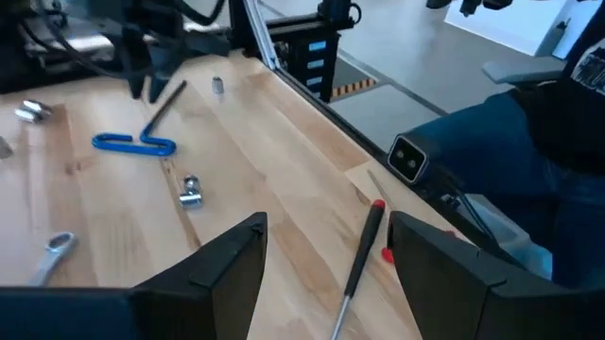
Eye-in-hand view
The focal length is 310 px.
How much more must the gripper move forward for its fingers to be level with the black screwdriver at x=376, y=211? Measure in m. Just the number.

0.188

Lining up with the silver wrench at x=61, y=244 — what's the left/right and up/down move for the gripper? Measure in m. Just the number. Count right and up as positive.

(-0.231, -0.100)

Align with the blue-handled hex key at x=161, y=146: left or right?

left

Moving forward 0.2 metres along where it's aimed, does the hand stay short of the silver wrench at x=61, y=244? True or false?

false

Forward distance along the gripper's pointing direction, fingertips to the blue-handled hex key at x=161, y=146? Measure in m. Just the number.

0.273

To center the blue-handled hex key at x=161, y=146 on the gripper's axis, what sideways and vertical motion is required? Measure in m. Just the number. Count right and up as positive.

(-0.190, -0.044)

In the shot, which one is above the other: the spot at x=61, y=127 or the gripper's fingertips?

the spot at x=61, y=127

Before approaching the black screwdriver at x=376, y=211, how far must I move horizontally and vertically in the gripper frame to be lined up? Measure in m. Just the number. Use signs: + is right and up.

(0.064, -0.090)

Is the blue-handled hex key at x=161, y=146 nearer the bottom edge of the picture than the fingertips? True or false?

false

